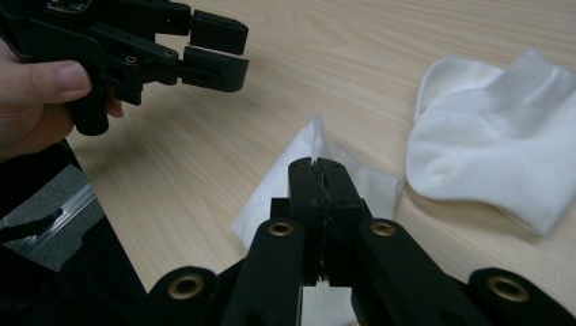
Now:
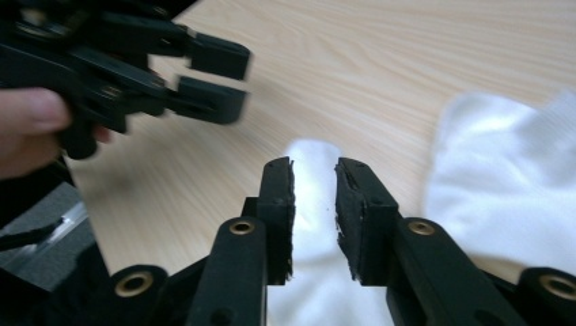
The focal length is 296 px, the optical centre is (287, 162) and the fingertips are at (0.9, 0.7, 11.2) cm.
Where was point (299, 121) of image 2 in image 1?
[291, 92]
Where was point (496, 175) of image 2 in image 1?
[469, 130]
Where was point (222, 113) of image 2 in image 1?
[226, 81]
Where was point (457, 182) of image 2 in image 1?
[435, 138]
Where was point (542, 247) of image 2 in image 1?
[509, 190]
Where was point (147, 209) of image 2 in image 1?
[152, 184]
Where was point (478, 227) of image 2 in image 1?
[453, 175]
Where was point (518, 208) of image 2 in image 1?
[488, 158]
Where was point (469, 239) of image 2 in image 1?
[444, 187]
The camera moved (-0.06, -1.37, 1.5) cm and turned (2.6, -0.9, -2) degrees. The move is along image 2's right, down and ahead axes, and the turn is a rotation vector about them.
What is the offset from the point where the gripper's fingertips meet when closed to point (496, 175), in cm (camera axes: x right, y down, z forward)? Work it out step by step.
Match in image 1: (469, 130)
Lens distortion: small
Without the rotation = (469, 130) rotated by (-2.6, 0.9, 2) degrees = (476, 150)
Parallax in y = 150 − 175 = -25 px
Pixels from centre = 150 − 162 = -12 px
Depth = (focal length × move down − pixels from centre × move ahead) / parallax = (296 × (-1.37) − (-12) × 1.5) / (-25) = (-405.52 − (-18)) / (-25) = -387.52 / (-25) = 15.5 cm
Right of the camera ≈ 11.1 cm
Down from the camera ≈ 0.7 cm
Offset = (right, down, depth) − fingertips = (11.1, 0.7, 15.5) − (0.9, 0.7, 11.2) = (10.2, 0.0, 4.3) cm
Between the fingers? no
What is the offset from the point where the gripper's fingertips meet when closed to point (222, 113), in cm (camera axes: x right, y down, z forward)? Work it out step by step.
Match in image 1: (226, 81)
Lens distortion: small
Without the rotation = (226, 81) rotated by (-2.6, 0.9, 2) degrees = (234, 94)
Parallax in y = 94 − 113 = -19 px
Pixels from centre = 94 − 162 = -68 px
Depth = (focal length × move down − pixels from centre × move ahead) / parallax = (296 × (-1.37) − (-68) × 1.5) / (-19) = (-405.52 − (-102)) / (-19) = -303.52 / (-19) = 16.0 cm
Right of the camera = (x − centre x) × depth / focal length = (222 − 287) × 16.0 / 296 = -3.5 cm
Down from the camera = (y − centre y) × depth / focal length = (113 − 162) × 16.0 / 296 = -2.6 cm
Offset = (right, down, depth) − fingertips = (-3.5, -2.6, 16.0) − (0.9, 0.7, 11.2) = (-4.4, -3.3, 4.8) cm
Between the fingers? no
